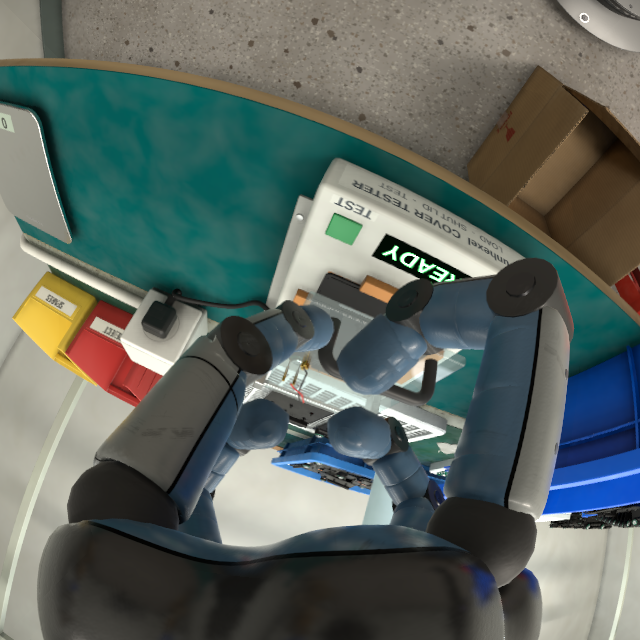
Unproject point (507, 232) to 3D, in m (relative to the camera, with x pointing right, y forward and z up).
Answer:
(0.138, 0.212, 0.064)

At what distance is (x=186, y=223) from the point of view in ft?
0.997

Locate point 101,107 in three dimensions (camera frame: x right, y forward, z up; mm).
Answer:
(-188, 201, 183)

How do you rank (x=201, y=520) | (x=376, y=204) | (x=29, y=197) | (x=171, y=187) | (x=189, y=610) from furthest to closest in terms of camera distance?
(x=29, y=197) > (x=171, y=187) > (x=376, y=204) > (x=201, y=520) > (x=189, y=610)

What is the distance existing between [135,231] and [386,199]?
29.3 centimetres

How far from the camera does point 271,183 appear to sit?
9.47 inches

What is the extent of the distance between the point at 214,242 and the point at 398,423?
0.262 meters

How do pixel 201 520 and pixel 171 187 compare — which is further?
pixel 171 187

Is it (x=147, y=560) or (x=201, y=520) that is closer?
(x=147, y=560)

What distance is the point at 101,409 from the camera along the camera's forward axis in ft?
4.013

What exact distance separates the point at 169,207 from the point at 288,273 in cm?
14.5

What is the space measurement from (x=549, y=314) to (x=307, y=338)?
0.076 meters

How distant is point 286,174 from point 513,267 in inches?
7.95

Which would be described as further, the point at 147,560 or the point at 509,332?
the point at 509,332

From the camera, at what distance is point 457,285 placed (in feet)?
0.258

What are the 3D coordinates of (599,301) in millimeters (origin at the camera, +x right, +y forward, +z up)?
(252, 225, 17)

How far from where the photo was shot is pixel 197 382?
62 millimetres

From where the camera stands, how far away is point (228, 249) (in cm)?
32.1

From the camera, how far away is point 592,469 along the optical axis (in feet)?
0.713

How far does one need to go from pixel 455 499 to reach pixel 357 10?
38.00 inches

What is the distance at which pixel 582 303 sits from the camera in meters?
0.235

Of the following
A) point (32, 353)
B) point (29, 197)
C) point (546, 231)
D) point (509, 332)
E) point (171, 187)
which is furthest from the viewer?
point (32, 353)

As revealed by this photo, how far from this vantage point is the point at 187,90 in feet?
0.602
